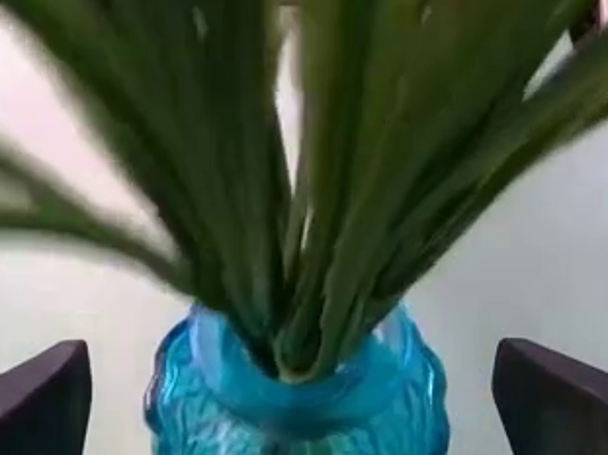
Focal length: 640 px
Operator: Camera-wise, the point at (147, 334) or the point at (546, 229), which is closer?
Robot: The point at (147, 334).
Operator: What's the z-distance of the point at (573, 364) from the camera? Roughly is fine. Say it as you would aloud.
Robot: Four inches.
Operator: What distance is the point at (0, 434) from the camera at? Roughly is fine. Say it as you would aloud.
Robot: Three inches.
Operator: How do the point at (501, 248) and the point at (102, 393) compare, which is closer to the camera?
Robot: The point at (102, 393).
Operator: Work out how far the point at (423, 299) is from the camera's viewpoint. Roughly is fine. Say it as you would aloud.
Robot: Twelve inches.
